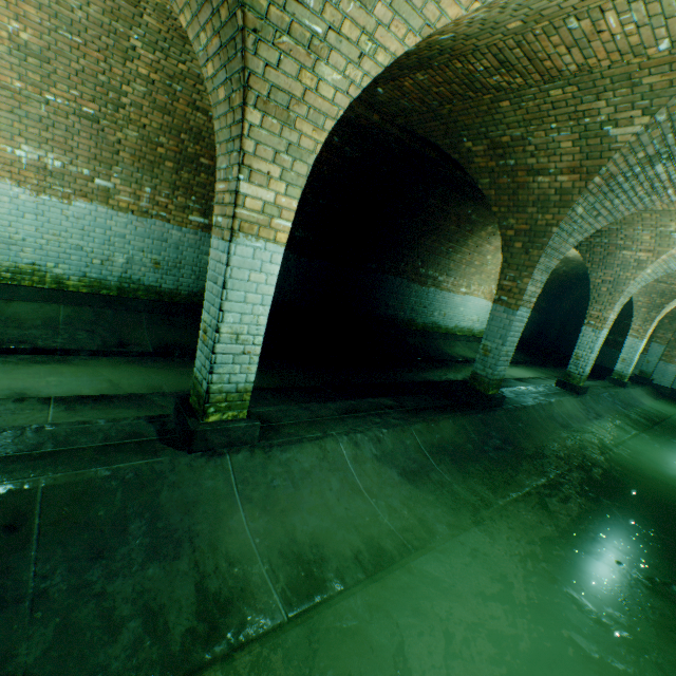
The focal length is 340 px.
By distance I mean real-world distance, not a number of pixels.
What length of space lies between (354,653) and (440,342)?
11574mm

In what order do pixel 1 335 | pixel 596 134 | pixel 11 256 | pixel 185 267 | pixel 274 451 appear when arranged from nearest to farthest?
pixel 274 451 < pixel 596 134 < pixel 1 335 < pixel 11 256 < pixel 185 267

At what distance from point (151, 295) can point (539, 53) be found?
7131mm

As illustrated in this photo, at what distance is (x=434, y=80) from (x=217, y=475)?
523cm

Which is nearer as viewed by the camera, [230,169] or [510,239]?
[230,169]

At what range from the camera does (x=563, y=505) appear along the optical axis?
446cm

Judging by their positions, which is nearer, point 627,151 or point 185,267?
point 627,151

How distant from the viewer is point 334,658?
209cm

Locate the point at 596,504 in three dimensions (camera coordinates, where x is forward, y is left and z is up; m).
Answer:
(4.69, -3.58, -2.31)

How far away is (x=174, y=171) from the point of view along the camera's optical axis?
21.0ft

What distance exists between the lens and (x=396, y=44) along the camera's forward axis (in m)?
2.46

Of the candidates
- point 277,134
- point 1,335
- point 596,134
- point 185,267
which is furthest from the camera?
point 185,267

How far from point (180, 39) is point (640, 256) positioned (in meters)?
10.1

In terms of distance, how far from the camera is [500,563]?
3188 mm

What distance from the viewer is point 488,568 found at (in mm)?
3090

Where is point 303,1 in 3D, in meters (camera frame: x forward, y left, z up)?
(2.09, 0.21, 2.08)

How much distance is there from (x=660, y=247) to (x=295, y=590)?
9814mm

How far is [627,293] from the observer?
28.4 ft

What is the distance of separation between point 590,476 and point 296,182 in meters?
6.32

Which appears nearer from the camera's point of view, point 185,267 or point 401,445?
point 401,445

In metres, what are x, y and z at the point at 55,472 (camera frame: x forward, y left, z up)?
(2.35, 1.96, -0.94)

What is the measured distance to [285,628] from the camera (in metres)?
2.15

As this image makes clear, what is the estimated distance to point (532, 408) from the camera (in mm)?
6965
